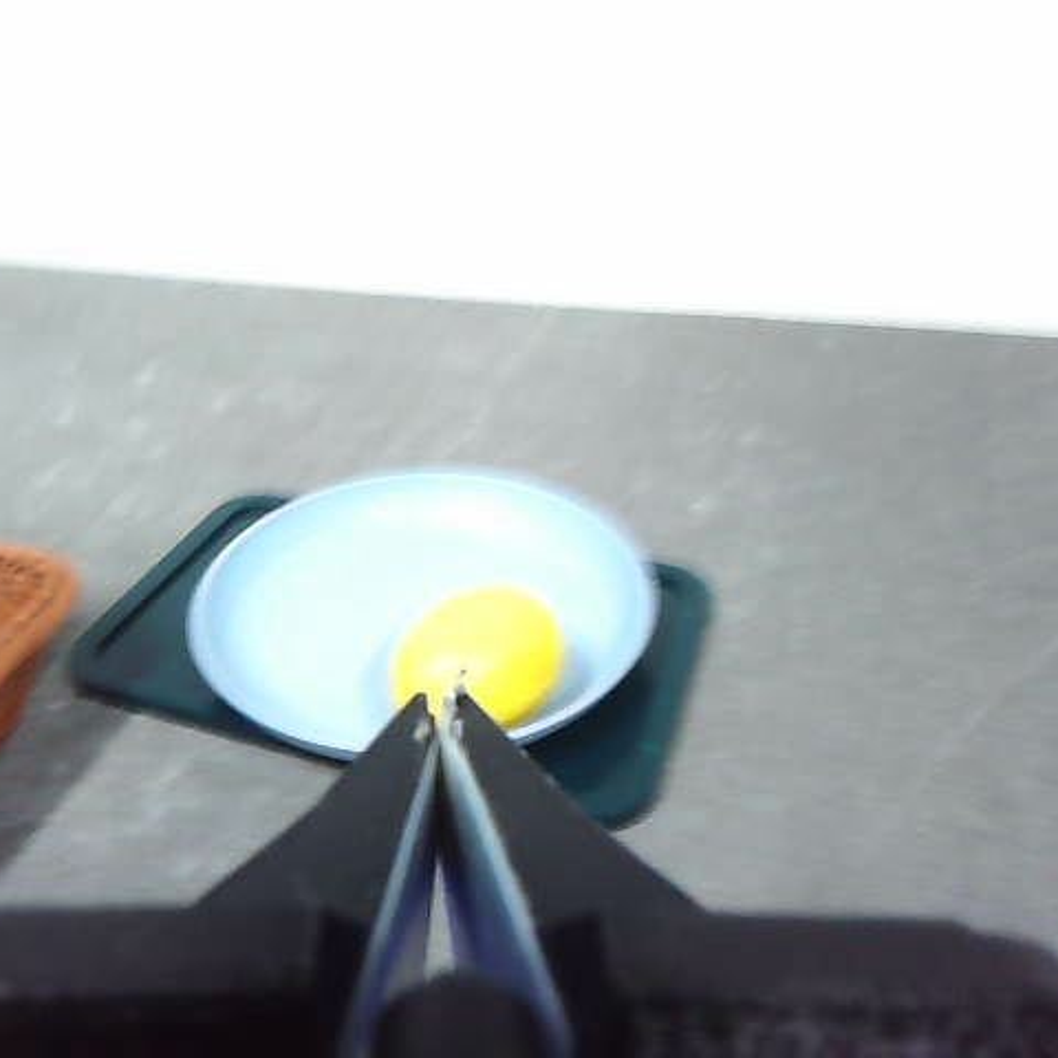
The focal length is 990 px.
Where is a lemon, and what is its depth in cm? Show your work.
Pixel: (494, 640)
Endpoints: (403, 635), (563, 665)
Size in pixels = √((563 − 403)² + (665 − 635)²) = 163 px
Physical size ≈ 6.2 cm
Depth = focal length × physical size / size in pixels = 990 × 6.2 / 163 = 37.7 cm
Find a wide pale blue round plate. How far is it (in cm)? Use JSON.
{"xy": [298, 616], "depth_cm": 45.0}
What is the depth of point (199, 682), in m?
0.428
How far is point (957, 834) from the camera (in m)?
0.345
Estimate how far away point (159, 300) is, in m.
0.831
